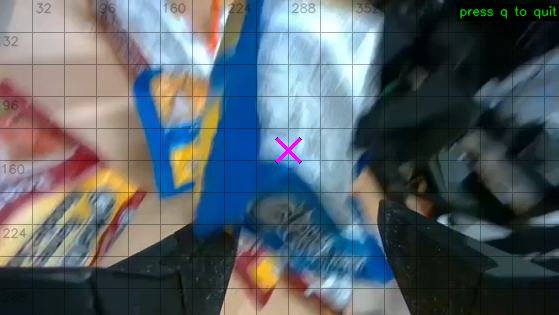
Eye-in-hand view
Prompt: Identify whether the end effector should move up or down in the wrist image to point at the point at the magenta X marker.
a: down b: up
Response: b

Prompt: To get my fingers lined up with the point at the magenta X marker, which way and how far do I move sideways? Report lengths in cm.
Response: 0.8 cm to the left

